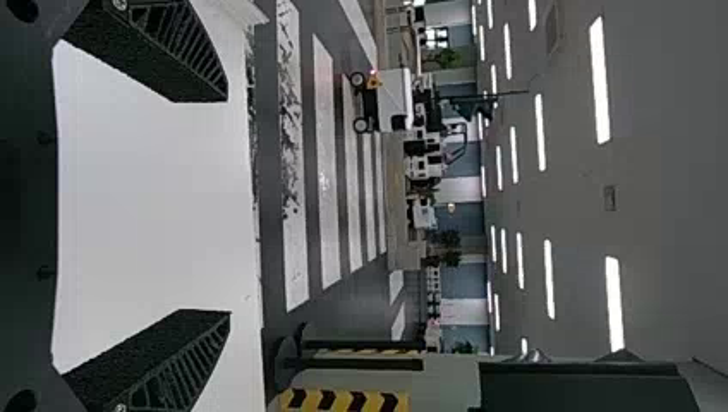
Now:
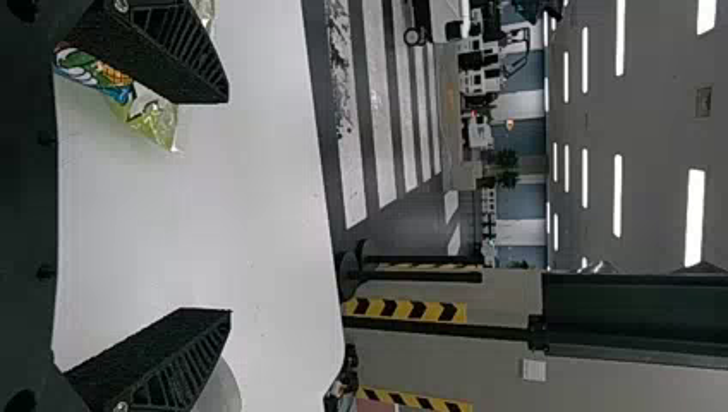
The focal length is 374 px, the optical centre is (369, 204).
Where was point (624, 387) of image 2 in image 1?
out of view
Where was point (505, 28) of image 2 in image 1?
[445, 121]
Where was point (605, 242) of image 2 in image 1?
[543, 324]
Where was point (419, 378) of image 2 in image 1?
out of view
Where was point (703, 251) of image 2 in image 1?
[625, 337]
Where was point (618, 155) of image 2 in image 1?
[548, 240]
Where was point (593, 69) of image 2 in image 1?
[521, 163]
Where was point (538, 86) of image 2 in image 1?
[475, 173]
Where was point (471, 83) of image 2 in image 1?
[415, 168]
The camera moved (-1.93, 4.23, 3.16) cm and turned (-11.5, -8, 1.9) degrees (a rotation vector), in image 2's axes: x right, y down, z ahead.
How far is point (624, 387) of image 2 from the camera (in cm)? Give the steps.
Match in image 1: out of view, so can't triangulate
Depth by eye ~ 200.5 cm
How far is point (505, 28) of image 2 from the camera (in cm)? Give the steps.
Match in image 1: (445, 121)
Lens distortion: small
With the camera's turn undone = (445, 121) rotated by (11.5, 8, -1.9) degrees = (505, 28)
Parallax in x = 505 - 505 = 0 px, too small to triangulate
Depth by eye ~ 1087.5 cm
